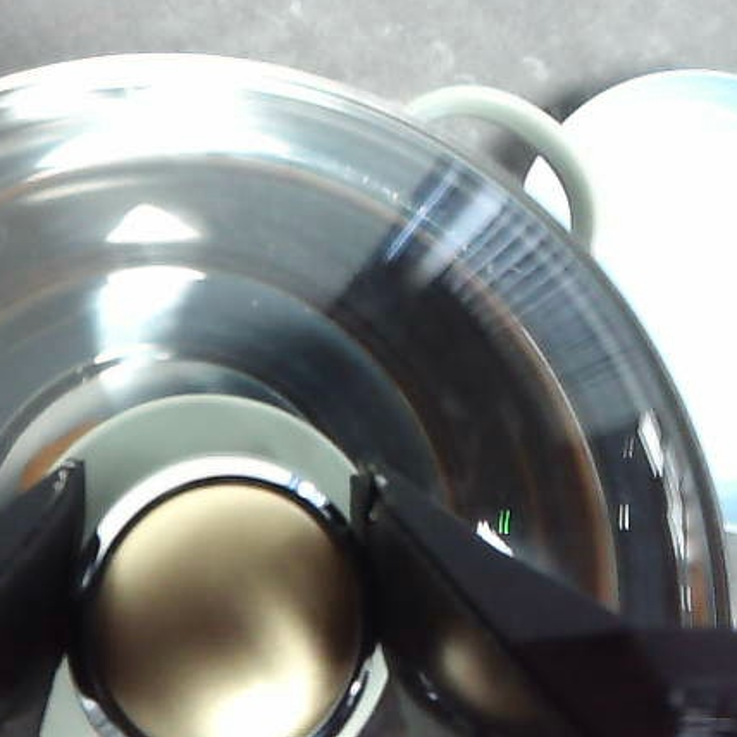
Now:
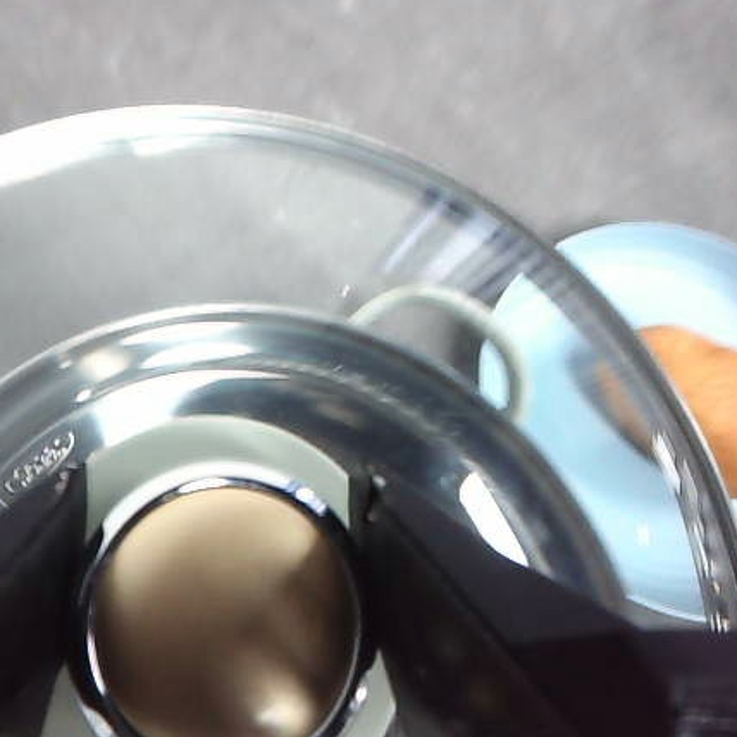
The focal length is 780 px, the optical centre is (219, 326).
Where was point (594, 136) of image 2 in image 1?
out of view
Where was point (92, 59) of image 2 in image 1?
out of view
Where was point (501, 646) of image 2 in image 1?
on the gripper
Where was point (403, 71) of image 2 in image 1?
out of view
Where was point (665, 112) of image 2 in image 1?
out of view
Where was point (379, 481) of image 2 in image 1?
on the gripper
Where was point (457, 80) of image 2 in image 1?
out of view
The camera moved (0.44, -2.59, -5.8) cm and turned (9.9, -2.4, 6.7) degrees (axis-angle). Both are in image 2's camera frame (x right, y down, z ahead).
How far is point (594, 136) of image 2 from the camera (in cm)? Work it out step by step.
Same point in image 1: out of view, so can't triangulate
Depth ≈ 47.8 cm
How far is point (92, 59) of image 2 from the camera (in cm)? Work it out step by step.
Same point in image 1: out of view, so can't triangulate
Depth ≈ 48.3 cm
